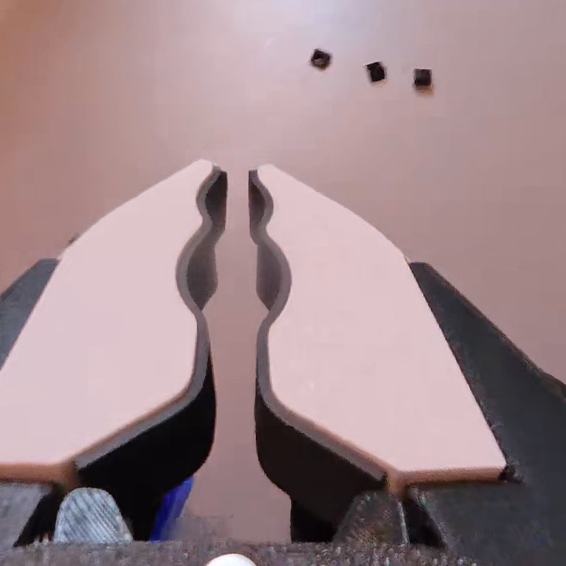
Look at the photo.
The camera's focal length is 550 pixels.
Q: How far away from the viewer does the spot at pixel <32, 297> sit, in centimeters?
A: That's 8.5 centimeters.
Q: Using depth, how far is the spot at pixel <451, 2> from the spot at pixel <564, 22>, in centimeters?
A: Roughly 5.3 centimeters.
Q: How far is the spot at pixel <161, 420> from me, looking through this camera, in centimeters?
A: The camera is 7.0 centimeters from the spot at pixel <161, 420>.
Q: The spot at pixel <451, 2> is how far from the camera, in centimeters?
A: 26.8 centimeters or so.
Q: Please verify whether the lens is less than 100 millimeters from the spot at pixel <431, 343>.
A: Yes
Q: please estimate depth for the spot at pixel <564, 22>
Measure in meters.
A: 0.261 meters from the camera.
